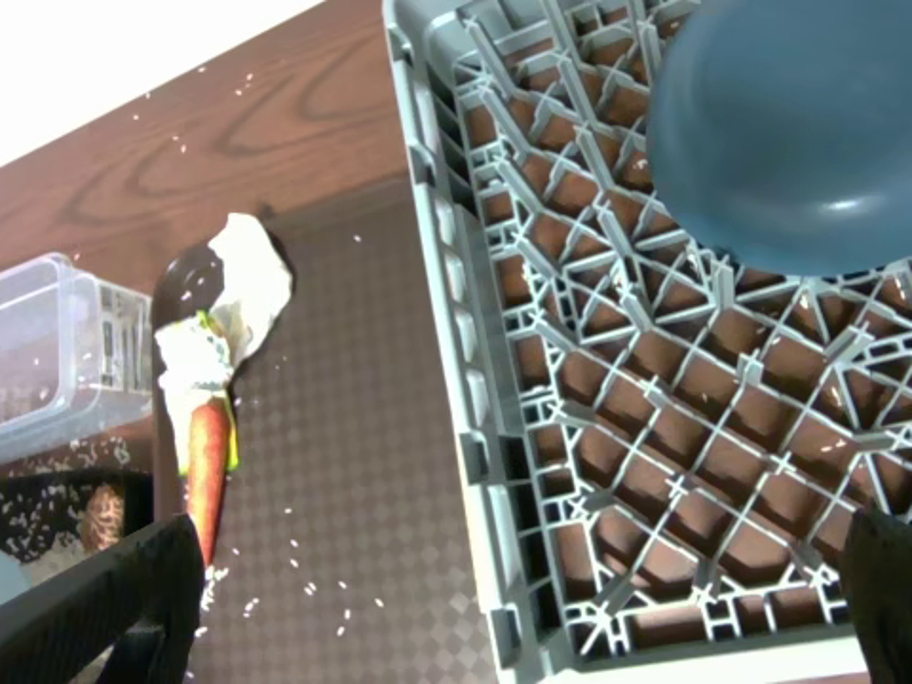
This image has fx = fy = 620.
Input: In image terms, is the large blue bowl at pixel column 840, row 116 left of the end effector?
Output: no
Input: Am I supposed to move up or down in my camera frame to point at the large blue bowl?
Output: The answer is up.
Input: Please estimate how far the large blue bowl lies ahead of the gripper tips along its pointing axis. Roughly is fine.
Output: Approx. 25 cm.
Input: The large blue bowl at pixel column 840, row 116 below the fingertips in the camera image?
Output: No.
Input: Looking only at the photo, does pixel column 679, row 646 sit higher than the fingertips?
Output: No.
